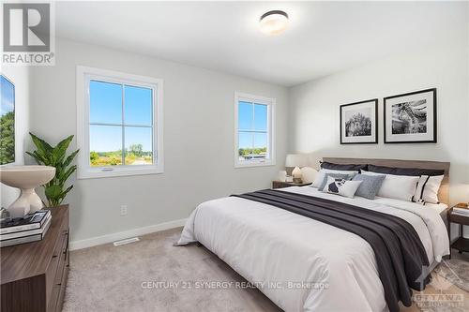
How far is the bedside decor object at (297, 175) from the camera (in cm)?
418.0
